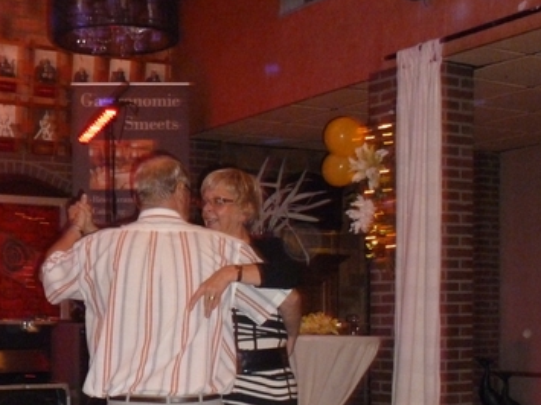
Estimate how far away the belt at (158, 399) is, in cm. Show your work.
Endpoints: (108, 400), (221, 398)
True span: about 38.1 cm
Apparent span = sqrt((221 - 108)^2 + (400 - 398)^2) = 113 px
Focal length: about 1080 px
Distance = focal length * true span / apparent span = 1080 * 38.1 / 113 = 364.1 cm
